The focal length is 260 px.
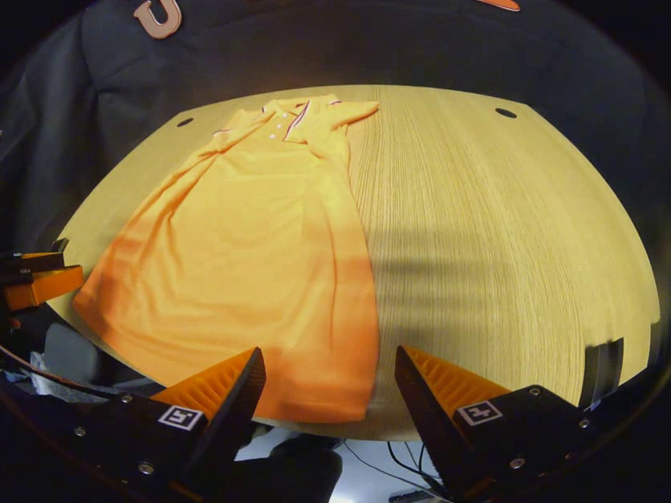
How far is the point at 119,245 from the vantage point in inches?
9.39

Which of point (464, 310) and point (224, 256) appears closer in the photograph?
point (464, 310)

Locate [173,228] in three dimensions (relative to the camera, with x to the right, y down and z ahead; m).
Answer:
(-0.184, -0.029, 0.252)

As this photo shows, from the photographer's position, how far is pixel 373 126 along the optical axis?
36.2 cm

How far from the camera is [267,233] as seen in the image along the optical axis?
23.6 centimetres

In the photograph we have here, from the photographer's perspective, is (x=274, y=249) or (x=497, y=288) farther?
(x=274, y=249)

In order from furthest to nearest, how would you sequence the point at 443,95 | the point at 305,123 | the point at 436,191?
the point at 443,95 > the point at 305,123 > the point at 436,191

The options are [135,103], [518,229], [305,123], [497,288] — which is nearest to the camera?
[497,288]

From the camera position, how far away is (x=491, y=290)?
0.583 ft

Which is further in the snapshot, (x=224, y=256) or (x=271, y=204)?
(x=271, y=204)

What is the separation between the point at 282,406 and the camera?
0.141 metres

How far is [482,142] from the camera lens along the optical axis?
12.38 inches

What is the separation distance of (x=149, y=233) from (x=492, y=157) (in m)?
0.456

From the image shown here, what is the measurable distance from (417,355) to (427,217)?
5.90 inches

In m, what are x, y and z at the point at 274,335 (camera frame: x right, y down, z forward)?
(-0.043, 0.069, 0.173)

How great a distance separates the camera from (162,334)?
17.4 cm

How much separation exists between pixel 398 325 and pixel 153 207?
0.327 meters

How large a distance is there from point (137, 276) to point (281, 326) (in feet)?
0.573

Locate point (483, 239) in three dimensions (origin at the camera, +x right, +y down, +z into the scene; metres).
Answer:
(0.135, -0.012, 0.208)

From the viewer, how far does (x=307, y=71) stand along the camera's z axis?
0.517m

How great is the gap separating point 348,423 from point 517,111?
719 millimetres

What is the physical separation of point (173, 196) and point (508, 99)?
808 mm

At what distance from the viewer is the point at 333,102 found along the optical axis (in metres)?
0.435
